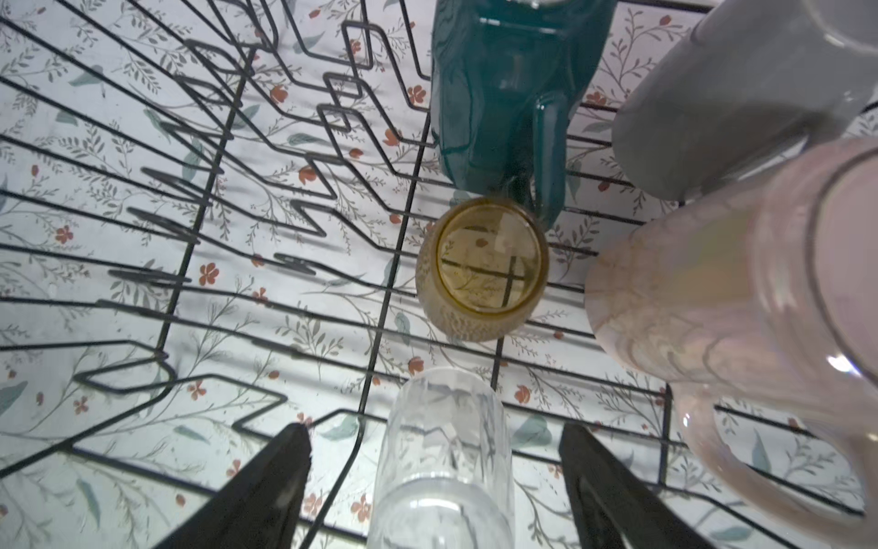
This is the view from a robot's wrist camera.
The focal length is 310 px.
If you reflected this image in a mirror held along its side edge, would the reflection show the pink mug at x=733, y=298 to the right or left of the dark teal mug at x=516, y=54?
a) right b) left
b) left
If your gaze crosses the photo side to side and lands on the pink mug at x=733, y=298 earlier than the dark teal mug at x=516, y=54, which edge is it heading toward, left or right?
a) left b) right
a) left
